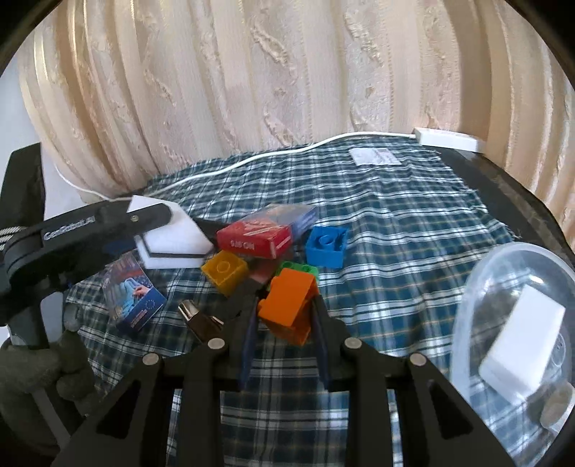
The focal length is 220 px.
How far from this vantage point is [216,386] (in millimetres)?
61

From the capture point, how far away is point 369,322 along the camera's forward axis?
0.476 ft

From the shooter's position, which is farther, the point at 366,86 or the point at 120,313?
the point at 366,86

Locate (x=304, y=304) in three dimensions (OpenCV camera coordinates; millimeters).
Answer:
(10, 30, 108)

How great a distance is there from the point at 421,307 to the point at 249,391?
0.460 ft

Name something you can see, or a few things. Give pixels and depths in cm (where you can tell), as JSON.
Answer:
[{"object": "green brick", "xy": [300, 268]}, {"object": "orange brick", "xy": [287, 305], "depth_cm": 10.5}, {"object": "yellow brick", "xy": [225, 271], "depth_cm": 18.8}, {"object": "clear tub", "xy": [484, 311]}, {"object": "red card box", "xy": [257, 238], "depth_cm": 16.8}, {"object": "blue brick", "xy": [327, 246], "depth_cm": 18.4}]

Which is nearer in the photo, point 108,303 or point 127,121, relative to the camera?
point 108,303

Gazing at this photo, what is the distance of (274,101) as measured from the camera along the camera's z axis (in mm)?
362

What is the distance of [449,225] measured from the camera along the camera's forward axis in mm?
194

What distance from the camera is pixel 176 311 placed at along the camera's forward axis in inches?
7.35

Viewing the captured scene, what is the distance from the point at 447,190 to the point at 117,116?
0.634 meters

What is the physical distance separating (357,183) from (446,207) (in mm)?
128

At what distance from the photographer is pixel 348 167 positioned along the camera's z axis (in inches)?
12.65

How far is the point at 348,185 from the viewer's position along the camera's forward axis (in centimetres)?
28.4

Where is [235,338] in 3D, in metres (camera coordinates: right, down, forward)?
(-0.019, 0.037, 0.081)

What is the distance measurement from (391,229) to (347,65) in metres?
0.313

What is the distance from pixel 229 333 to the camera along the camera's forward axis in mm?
85

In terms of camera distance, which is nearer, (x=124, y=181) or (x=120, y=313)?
(x=120, y=313)
